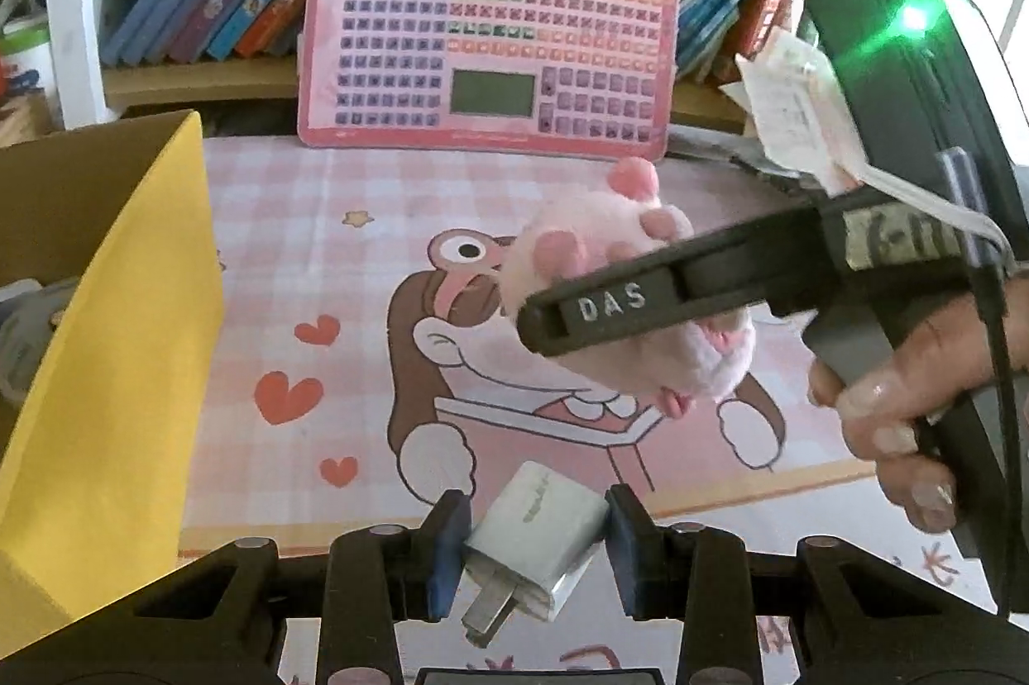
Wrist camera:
Operator: If depth keying removed only the more distant of the small white charger plug at column 533, row 545 and the pink plush toy at column 583, row 231, would the pink plush toy at column 583, row 231 stay in the picture?
Robot: no
Operator: Suppose a lens blur is added that grows stronger with distance from the camera. Which of the small white charger plug at column 533, row 545 or the pink plush toy at column 583, row 231 would be more blurred?
Robot: the pink plush toy
